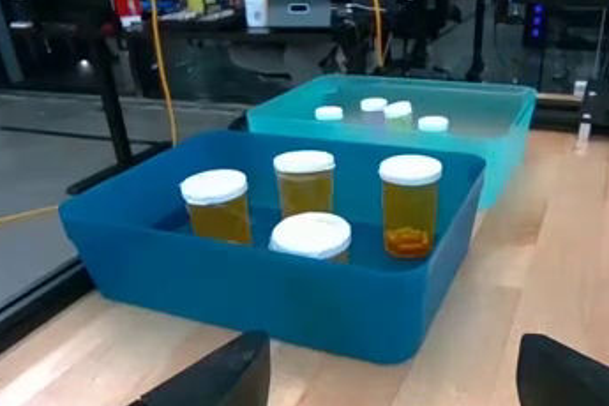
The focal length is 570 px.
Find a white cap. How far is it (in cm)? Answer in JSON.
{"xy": [311, 233], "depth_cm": 32.5}
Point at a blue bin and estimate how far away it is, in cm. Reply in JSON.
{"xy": [353, 309], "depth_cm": 31.0}
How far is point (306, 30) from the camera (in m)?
1.829
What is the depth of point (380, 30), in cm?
200.5
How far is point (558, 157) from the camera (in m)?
0.611
